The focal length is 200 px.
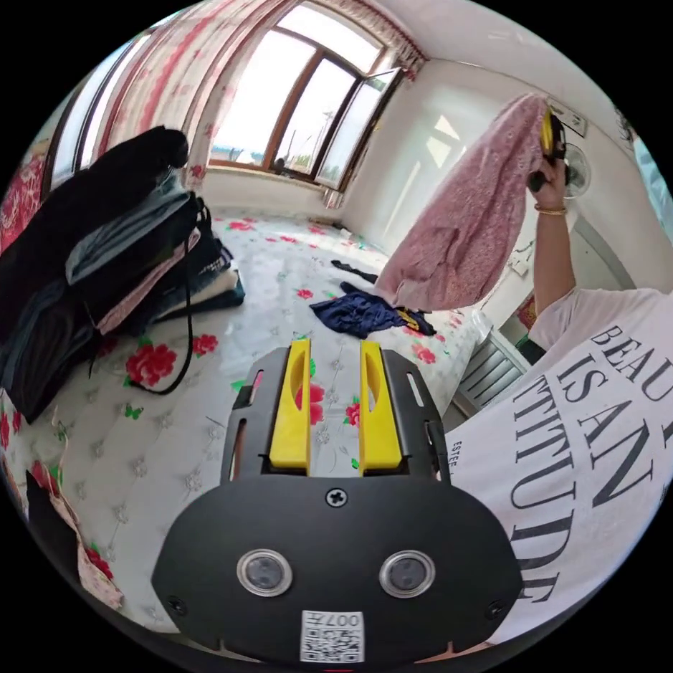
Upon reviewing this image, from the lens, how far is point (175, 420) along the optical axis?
0.34 m

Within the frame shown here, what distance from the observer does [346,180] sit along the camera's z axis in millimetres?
1707

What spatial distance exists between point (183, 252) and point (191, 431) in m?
0.44

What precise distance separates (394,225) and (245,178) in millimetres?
1619

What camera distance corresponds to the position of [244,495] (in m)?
0.04

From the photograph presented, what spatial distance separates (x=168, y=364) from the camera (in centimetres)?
44.9

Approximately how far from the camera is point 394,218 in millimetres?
2017

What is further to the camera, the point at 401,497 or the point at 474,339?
the point at 474,339

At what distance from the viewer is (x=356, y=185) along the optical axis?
208.8cm

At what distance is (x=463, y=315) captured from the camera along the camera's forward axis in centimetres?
169.6

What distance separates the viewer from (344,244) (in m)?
1.83

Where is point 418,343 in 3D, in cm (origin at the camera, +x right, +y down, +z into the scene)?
(42.4, 3.5, 99.4)

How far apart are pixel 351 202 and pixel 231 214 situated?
148.1cm

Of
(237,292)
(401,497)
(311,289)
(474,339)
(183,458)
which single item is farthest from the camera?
(474,339)

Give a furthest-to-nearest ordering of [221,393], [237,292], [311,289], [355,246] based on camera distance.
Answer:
1. [355,246]
2. [311,289]
3. [237,292]
4. [221,393]

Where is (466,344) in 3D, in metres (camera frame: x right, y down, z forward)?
(0.916, 0.051, 1.248)

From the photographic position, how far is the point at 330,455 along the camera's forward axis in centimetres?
44.0

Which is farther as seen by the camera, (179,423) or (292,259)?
(292,259)

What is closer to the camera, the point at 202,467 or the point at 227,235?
the point at 202,467

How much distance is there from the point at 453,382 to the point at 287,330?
0.80m

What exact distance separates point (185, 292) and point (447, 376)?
1.12 meters

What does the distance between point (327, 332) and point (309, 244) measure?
3.328 feet

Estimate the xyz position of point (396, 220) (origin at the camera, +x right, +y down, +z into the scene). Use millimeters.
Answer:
(673, -1321, 2015)
